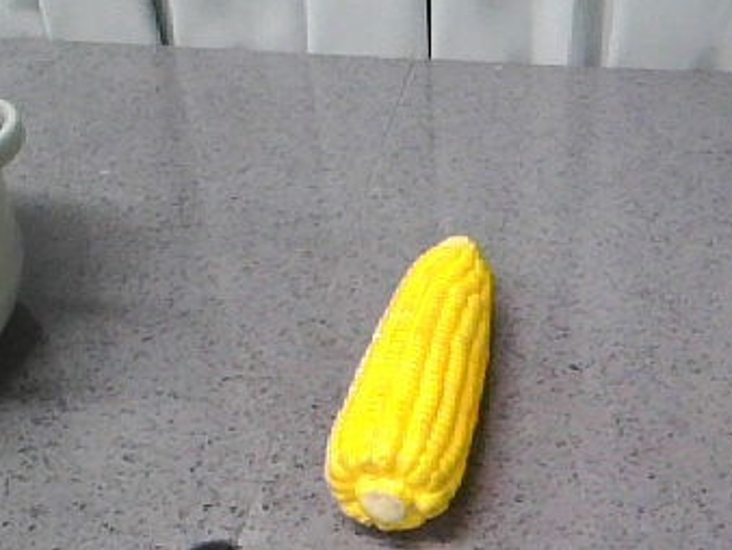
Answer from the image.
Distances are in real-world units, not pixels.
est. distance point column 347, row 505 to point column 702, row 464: 14.6 centimetres
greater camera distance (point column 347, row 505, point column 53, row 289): Point column 53, row 289
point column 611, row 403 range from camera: 45.2 centimetres
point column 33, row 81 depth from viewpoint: 76.8 centimetres
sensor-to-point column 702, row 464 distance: 41.8 centimetres
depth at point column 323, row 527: 40.2 centimetres
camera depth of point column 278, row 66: 78.4 centimetres
